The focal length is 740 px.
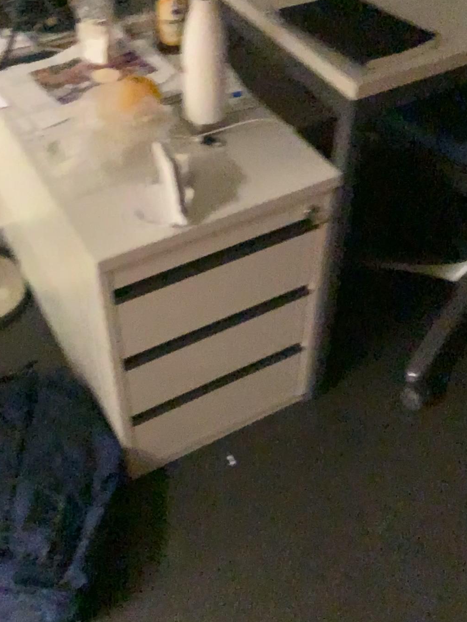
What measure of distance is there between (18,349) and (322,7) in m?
1.01

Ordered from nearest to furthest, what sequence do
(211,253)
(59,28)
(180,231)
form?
1. (180,231)
2. (211,253)
3. (59,28)

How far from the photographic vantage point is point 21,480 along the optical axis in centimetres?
131

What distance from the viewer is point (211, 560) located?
1.38m

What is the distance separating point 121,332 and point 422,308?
0.90 meters

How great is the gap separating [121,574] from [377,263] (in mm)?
952

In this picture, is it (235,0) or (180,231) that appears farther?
(235,0)

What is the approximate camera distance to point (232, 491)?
1.47m

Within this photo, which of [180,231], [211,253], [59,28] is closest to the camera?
[180,231]

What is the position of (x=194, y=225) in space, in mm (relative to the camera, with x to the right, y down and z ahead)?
(-58, -127, 1086)

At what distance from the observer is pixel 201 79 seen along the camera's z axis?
120cm

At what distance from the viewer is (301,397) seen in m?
1.58

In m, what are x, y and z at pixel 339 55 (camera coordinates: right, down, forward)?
(0.17, -0.40, 1.13)

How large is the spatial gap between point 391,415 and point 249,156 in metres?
0.70

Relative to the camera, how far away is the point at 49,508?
127cm

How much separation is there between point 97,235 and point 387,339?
0.90 metres

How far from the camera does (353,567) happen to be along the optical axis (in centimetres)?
137

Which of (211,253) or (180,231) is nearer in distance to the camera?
(180,231)

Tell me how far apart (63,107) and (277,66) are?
3.09 ft

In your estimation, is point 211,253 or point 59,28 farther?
point 59,28

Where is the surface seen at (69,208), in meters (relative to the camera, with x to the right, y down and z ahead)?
(-0.25, -0.16, 1.10)

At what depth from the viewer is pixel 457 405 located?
1.62 m

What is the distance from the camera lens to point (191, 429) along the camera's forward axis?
1.45 metres
